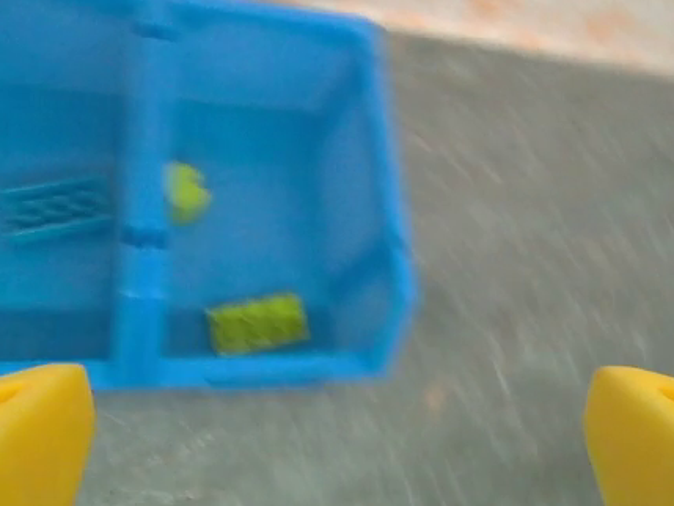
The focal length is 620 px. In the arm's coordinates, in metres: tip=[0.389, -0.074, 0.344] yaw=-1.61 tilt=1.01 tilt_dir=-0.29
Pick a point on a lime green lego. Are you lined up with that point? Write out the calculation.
Lime green lego: at (187, 198)
Spot straight below the gripper: (141, 476)
Offset right in the image ≈ 0.004 m
Offset up in the image ≈ 0.169 m
Image right, in the arm's axes = (cos(yaw), sin(yaw)) = (cos(-1.61), sin(-1.61)) = (-0.039, -0.999)
Image up, in the arm's axes = (-sin(yaw), cos(yaw)) = (0.999, -0.039)
Move = offset right × image right + offset up × image up = 0.004 × (-0.039, -0.999) + 0.169 × (0.999, -0.039) = (0.169, -0.011) m
Target = tip + move = (0.389, -0.074) + (0.169, -0.011) = (0.558, -0.085) m
Length of the move = √(0.169² + (-0.011)²) = 0.169 m
Lined up (within 0.02 m)? 0.169 ≥ 0.02, so no
